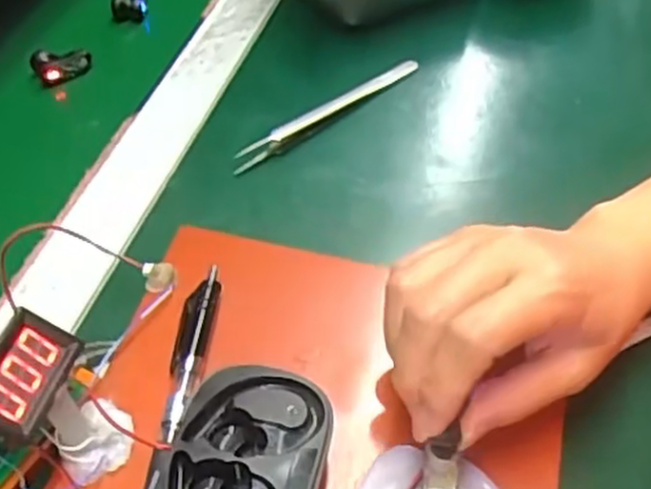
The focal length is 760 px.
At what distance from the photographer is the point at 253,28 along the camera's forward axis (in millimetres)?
532

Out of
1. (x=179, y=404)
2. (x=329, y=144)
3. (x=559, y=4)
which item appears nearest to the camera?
(x=179, y=404)

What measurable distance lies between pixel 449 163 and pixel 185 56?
19.3cm

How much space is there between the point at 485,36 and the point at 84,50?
0.271 metres

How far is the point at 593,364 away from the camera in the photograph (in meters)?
0.295

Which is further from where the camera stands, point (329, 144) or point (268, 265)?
point (329, 144)

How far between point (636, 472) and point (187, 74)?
362 mm

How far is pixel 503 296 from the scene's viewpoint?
0.880 feet

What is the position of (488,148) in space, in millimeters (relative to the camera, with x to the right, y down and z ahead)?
(100, -58, 465)

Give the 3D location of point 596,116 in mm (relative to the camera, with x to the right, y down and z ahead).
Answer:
(171, -79, 481)

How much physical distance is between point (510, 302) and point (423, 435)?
0.059 metres

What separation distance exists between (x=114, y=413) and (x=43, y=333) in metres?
0.049

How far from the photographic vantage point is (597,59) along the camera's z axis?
51.7 centimetres

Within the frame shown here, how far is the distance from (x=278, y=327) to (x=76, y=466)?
4.21 inches

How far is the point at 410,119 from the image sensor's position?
1.559 feet

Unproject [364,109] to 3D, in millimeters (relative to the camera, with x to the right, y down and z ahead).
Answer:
(24, -82, 471)

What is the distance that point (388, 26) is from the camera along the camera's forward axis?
20.96 inches

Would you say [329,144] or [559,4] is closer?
[329,144]

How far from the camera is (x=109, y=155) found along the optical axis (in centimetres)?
45.0

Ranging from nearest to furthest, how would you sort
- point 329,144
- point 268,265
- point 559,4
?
point 268,265 → point 329,144 → point 559,4

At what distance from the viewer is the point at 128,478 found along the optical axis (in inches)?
11.88

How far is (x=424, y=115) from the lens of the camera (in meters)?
0.480
